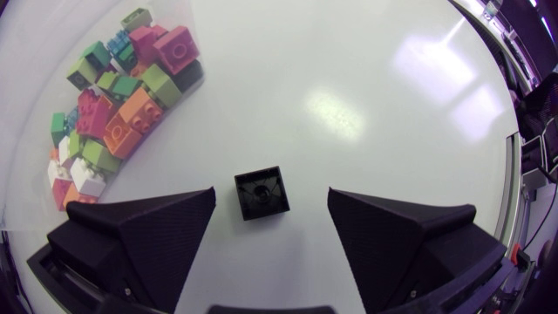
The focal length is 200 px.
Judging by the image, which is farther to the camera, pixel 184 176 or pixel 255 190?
pixel 184 176

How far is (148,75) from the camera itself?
126 millimetres

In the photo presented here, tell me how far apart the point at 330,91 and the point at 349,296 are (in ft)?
0.62

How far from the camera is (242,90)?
18.1 centimetres

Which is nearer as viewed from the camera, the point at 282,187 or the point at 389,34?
the point at 282,187

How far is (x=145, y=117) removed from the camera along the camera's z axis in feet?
0.49

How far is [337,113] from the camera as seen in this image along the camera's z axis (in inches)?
6.79

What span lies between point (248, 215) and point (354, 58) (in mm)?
195

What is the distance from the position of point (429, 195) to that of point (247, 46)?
0.819 ft

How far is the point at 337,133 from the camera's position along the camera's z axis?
6.54 inches

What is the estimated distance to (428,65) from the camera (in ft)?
0.66

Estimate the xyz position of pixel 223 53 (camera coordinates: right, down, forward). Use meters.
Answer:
(-0.052, -0.098, 0.198)

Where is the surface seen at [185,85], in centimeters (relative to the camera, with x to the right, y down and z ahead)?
(-8.0, -5.3, 16.8)

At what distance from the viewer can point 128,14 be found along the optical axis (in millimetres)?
74

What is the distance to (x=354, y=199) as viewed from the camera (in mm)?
78

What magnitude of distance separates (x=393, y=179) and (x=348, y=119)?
0.228ft

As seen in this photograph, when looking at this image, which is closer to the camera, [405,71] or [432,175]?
[432,175]

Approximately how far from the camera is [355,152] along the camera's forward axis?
0.16 meters

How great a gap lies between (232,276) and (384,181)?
0.15 m

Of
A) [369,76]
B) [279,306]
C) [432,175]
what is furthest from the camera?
[369,76]

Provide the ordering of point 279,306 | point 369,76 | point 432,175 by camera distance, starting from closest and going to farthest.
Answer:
point 279,306 → point 432,175 → point 369,76

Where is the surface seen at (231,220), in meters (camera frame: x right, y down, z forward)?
(-0.031, 0.061, 0.143)

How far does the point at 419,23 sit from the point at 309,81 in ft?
0.95
